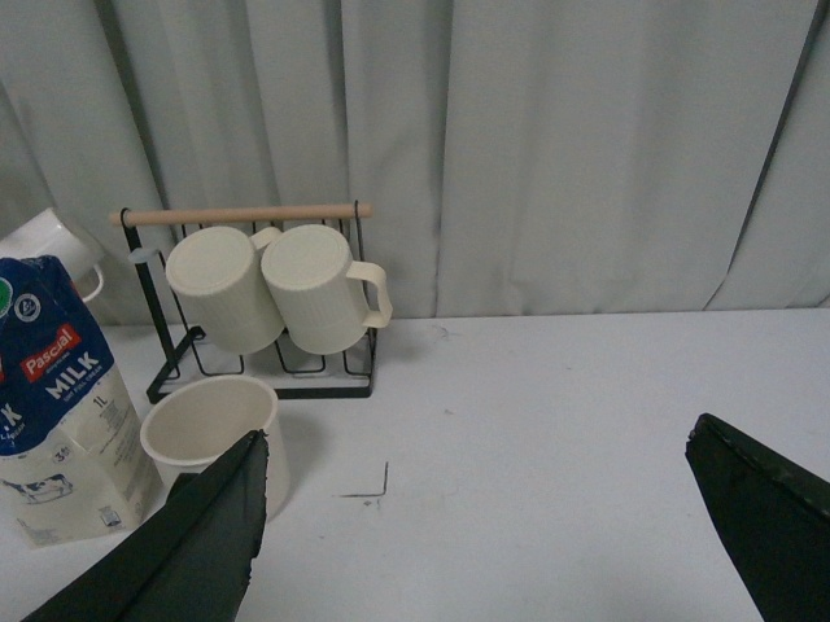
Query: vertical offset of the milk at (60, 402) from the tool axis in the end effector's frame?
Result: Move 5.3 in down.
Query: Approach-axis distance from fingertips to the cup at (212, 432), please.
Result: Estimated 9.4 in.
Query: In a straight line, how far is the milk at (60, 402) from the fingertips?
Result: 12.5 in, roughly.
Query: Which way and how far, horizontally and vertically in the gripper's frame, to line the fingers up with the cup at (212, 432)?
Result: Move 6.8 in left and 8.7 in down.
